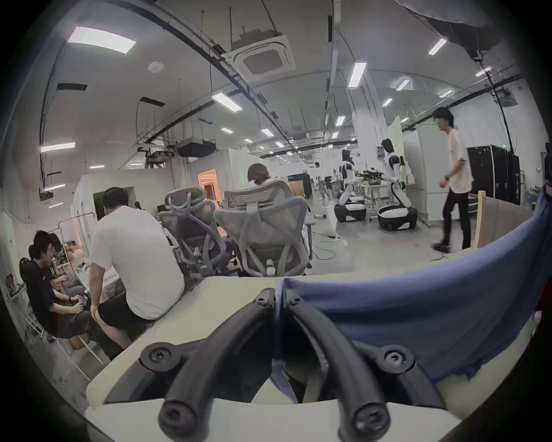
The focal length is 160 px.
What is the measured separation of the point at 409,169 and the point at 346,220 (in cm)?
177.8

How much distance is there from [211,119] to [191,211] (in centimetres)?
674.6

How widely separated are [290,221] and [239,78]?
4.047m

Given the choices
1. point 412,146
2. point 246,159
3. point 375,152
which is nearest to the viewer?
point 412,146

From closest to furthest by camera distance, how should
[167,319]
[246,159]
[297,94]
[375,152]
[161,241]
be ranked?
[167,319] < [161,241] < [375,152] < [297,94] < [246,159]

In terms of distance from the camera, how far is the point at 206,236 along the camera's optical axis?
131.2 cm

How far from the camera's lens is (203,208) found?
1.232 m

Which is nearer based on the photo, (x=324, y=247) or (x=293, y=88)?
(x=324, y=247)

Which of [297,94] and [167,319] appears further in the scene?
[297,94]

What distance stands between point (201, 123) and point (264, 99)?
2.874m

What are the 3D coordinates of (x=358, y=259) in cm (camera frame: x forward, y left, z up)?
(176.4, -97.7, -45.1)

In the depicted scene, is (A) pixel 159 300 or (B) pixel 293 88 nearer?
(A) pixel 159 300

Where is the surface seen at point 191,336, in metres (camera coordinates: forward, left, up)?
(0.533, 0.369, -0.497)

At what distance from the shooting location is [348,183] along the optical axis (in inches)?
124.22

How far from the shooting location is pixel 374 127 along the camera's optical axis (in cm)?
417.9

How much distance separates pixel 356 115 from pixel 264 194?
18.433 ft

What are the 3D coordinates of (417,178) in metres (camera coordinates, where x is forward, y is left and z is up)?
(2.234, -2.628, 0.801)

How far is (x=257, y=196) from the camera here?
2.558ft

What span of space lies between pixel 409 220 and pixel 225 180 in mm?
6282

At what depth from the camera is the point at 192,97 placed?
3.500 meters

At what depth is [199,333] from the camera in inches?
21.83

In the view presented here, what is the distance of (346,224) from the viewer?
3153 millimetres

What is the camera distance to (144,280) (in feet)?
2.053
